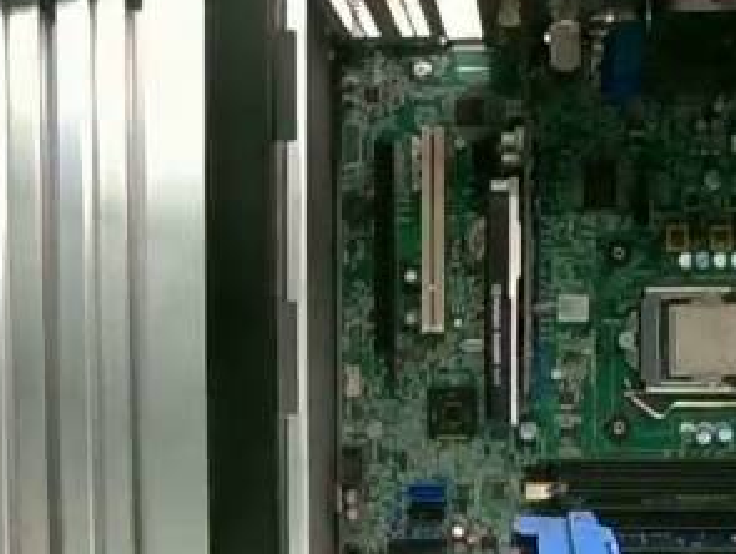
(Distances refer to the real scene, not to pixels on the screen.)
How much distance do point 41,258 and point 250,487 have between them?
0.243 m

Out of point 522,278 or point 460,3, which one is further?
point 460,3

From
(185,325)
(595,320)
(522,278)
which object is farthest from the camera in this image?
(185,325)

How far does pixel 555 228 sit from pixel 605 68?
0.228 feet

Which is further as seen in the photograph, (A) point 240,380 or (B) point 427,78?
(B) point 427,78

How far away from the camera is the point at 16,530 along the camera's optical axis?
1.555ft

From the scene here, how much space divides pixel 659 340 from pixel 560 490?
0.076m

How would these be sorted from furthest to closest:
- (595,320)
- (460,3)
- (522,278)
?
(595,320) → (460,3) → (522,278)

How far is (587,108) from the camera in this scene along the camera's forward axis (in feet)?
1.382

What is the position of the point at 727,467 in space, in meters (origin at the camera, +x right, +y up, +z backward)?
(0.151, -0.080, -0.394)

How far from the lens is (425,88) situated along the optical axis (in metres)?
0.434

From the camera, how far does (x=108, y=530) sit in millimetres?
465

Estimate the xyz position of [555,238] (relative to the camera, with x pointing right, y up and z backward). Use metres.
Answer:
(0.080, 0.016, -0.419)

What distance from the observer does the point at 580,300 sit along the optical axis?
0.415 metres

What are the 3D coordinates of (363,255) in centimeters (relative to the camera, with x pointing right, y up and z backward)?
(-0.1, 0.9, -43.2)

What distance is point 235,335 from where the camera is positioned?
0.279m

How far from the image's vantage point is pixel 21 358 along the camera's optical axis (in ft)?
1.569

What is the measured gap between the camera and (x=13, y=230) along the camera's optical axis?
482 millimetres

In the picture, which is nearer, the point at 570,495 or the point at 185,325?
the point at 570,495

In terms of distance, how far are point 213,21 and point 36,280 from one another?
0.233 m

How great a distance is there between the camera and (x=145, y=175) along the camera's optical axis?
1.548ft

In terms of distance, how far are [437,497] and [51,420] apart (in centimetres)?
18.5

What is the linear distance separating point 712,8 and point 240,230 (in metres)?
0.147
